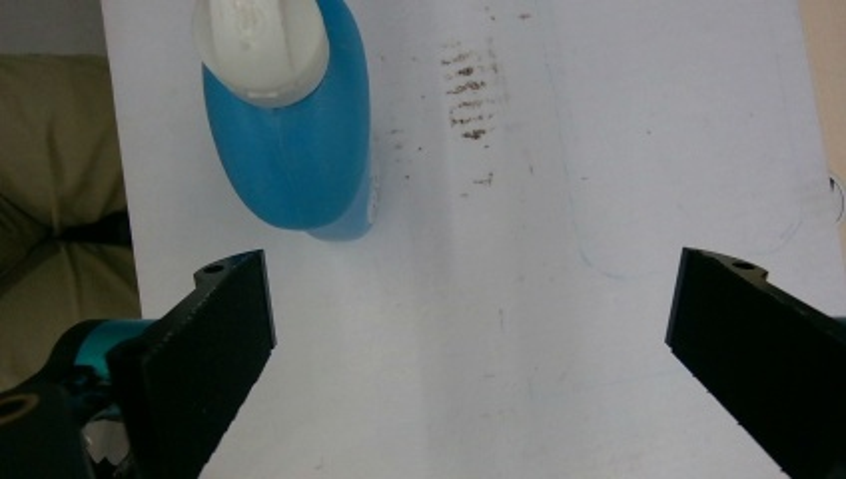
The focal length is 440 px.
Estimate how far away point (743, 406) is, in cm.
7.7
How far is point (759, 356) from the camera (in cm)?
7.4
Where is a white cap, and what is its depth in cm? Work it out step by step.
Pixel: (260, 36)
Edges: (200, 53), (328, 53)
Span in pixels = 328 - 200 = 128 px
Real span ≈ 2.9 cm
Distance = focal length × real span / span in pixels = 440 × 2.9 / 128 = 10.0 cm
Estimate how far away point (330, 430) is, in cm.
28.9
